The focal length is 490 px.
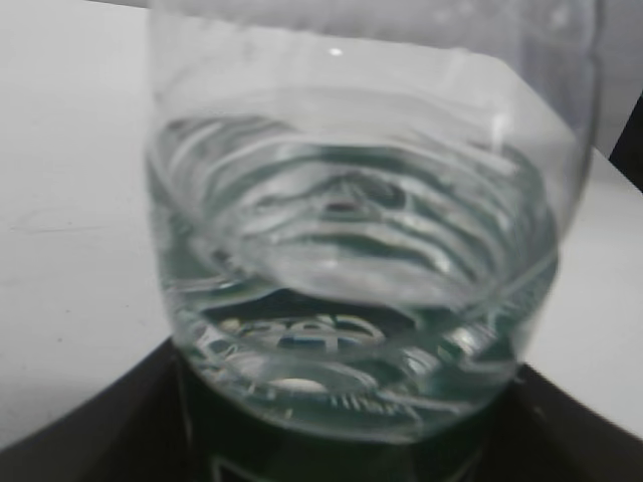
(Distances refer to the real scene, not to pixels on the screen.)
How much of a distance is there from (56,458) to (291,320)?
0.100m

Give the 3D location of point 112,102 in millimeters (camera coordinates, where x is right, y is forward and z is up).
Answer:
(-122, 290, 71)

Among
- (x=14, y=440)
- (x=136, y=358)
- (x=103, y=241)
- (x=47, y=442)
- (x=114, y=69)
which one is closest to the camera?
(x=47, y=442)

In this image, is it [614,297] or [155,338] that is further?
[614,297]

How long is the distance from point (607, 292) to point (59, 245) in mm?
213

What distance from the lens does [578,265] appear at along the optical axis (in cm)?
21.6

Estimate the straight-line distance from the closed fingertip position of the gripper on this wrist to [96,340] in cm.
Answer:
7.5

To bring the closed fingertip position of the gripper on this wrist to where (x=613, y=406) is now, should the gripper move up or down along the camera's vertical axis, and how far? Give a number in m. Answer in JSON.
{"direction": "down", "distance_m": 0.024}

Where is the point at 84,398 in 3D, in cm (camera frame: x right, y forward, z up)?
(-6.3, 13.3, -4.6)

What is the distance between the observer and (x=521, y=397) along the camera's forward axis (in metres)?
0.084

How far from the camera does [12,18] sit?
400mm

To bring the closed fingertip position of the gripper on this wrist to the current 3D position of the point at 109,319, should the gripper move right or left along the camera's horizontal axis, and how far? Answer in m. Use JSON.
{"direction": "left", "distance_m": 0.069}

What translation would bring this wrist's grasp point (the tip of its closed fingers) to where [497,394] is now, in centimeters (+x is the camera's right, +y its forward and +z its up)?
(3.0, -3.0, 0.1)

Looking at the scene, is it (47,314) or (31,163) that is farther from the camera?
(31,163)

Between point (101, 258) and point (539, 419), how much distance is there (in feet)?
0.502

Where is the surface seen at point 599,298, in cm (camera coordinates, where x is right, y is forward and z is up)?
(11.0, 19.8, -3.0)

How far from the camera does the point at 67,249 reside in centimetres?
18.1

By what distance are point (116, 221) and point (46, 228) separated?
0.95 inches

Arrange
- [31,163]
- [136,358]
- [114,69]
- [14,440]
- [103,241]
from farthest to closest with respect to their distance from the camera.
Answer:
[114,69]
[31,163]
[103,241]
[136,358]
[14,440]

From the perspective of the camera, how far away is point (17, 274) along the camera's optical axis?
16.7 cm

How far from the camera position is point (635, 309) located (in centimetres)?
19.5

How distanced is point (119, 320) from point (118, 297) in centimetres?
1.1

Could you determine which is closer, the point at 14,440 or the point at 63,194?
the point at 14,440

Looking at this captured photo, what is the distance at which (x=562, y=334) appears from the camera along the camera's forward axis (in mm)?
178

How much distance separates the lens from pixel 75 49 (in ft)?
1.171

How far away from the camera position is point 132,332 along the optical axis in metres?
0.153

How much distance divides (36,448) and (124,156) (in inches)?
7.60
